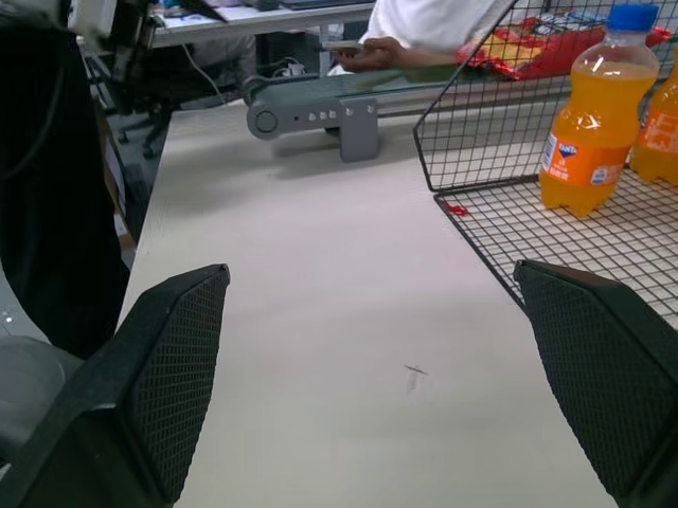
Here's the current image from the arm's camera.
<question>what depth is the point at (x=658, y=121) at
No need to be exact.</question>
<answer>Somewhere near 40 cm.</answer>
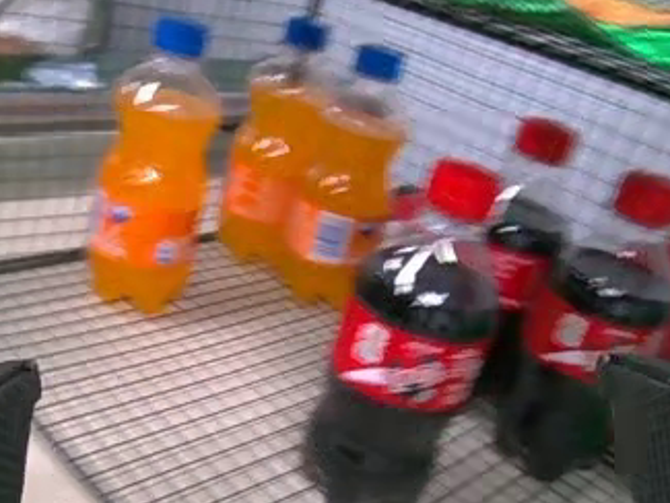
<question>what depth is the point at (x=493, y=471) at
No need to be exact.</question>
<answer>Somewhere near 43 cm.</answer>
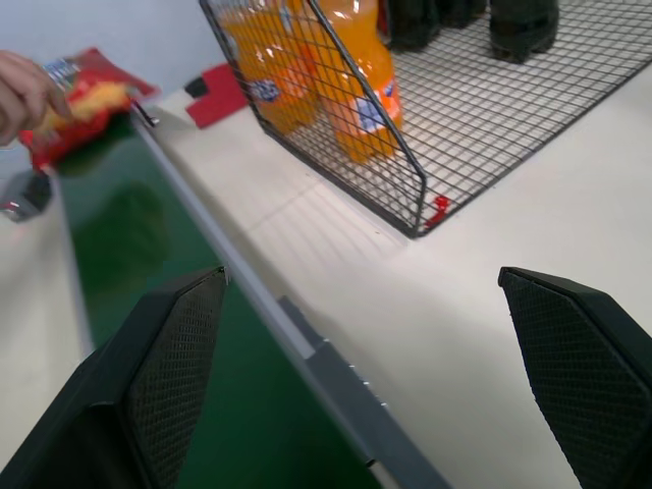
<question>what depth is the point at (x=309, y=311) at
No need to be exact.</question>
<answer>Somewhere near 26 cm.</answer>
